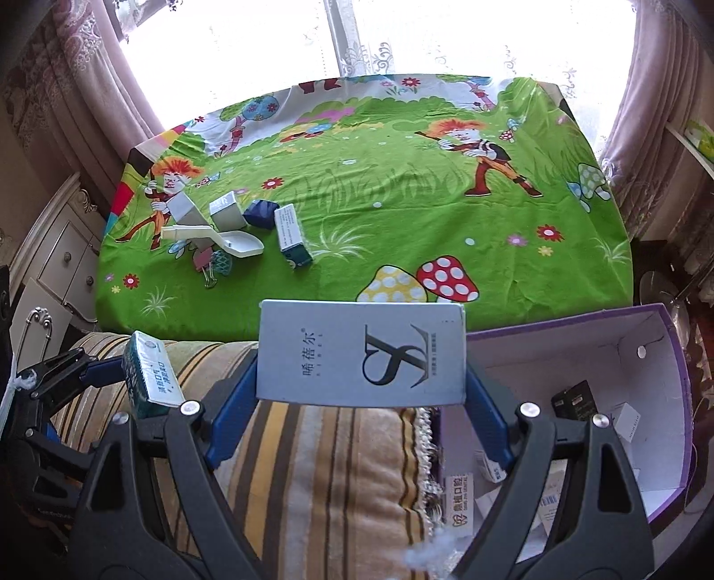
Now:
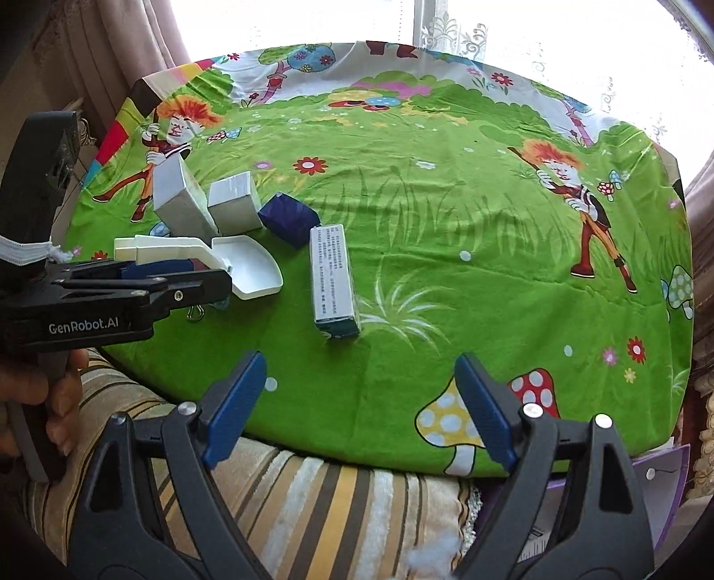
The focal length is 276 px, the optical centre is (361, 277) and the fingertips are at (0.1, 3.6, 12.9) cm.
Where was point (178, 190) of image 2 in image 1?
[189, 208]
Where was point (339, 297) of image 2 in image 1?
[294, 236]
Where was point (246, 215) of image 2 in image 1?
[236, 218]
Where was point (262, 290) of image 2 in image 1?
[251, 251]
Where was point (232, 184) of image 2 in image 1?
[223, 200]
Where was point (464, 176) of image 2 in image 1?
[377, 161]
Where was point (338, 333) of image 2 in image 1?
[299, 260]
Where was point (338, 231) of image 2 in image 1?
[289, 207]
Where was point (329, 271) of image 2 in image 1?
[287, 226]
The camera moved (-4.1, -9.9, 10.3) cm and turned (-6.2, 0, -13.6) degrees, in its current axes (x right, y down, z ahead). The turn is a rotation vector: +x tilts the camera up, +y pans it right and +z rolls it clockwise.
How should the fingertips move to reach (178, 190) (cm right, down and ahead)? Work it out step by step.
Match in image 1: (189, 208)
Lens distortion: too large to triangulate
Estimated depth: about 17.6 cm
Right of the camera: about -14.6 cm
Down from the camera: about -6.9 cm
From the fingertips = (right, down, depth) - fingertips = (-14.6, -6.9, 17.6) - (0.1, 3.6, 12.9) = (-14.7, -10.5, 4.7) cm
Between the fingers? no
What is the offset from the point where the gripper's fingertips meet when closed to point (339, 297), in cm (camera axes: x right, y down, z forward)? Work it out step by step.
Match in image 1: (294, 236)
Lens distortion: small
Corrected for the turn = (294, 236) rotated by (6.2, 0, 13.6) degrees = (308, 190)
Disparity in y = 190 - 297 = -107 px
Pixels from centre = 190 - 277 = -87 px
Depth = (focal length * move down - pixels from centre * move ahead) / disparity = (276 * (-9.9) - (-87) * 10.3) / (-107) = (-2732.4 - (-896.1)) / (-107) = -1836.3 / (-107) = 17.2 cm
Right of the camera = (x - centre x) * depth / focal length = (339 - 361) * 17.2 / 276 = -1.4 cm
Down from the camera = (y - centre y) * depth / focal length = (297 - 277) * 17.2 / 276 = 1.2 cm
From the fingertips = (right, down, depth) - fingertips = (-1.4, 1.2, 17.2) - (0.1, 3.6, 12.9) = (-1.5, -2.4, 4.3) cm
Between the fingers? no
